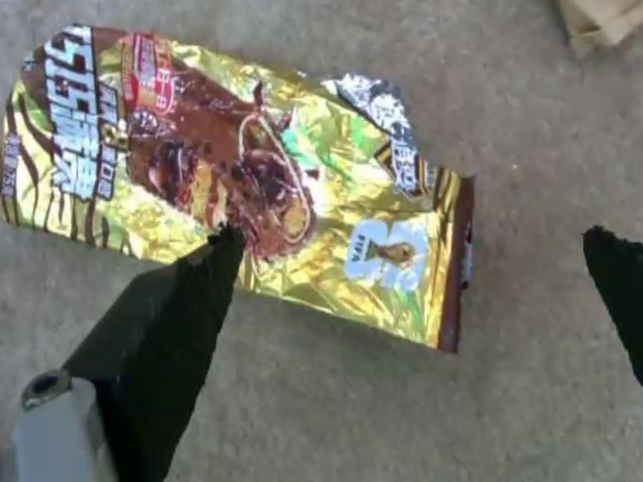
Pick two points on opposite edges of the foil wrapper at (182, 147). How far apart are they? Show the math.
Physical span ≈ 17.9 cm
Edges: (9, 96), (471, 233)
Span in pixels = √((471 − 9)² + (233 − 96)²) = 482 px
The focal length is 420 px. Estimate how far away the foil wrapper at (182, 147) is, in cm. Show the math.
Distance = focal length × physical span ÷ span in pixels = 420 × 17.9 ÷ 482 = 15.6 cm
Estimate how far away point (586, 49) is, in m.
0.16
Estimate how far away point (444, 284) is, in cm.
14.1
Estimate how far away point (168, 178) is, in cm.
16.5
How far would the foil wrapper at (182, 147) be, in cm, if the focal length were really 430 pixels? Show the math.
Distance = focal length × physical span ÷ span in pixels = 430 × 17.9 ÷ 482 = 16.0 cm
